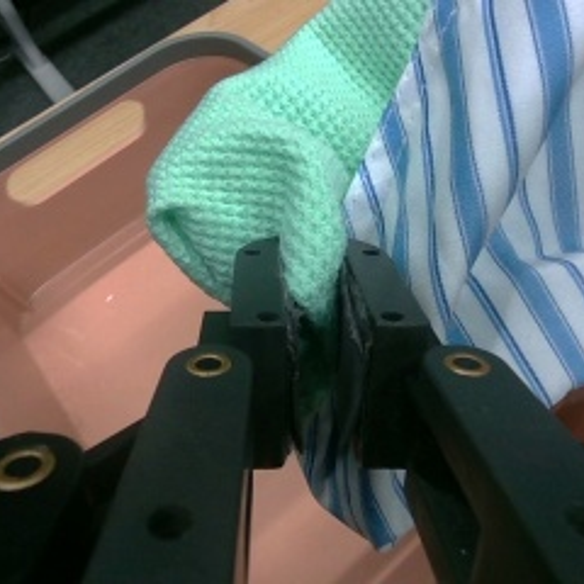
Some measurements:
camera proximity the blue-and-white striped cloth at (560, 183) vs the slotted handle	the blue-and-white striped cloth
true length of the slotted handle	3 in
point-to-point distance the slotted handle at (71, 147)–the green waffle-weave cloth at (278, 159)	9 in
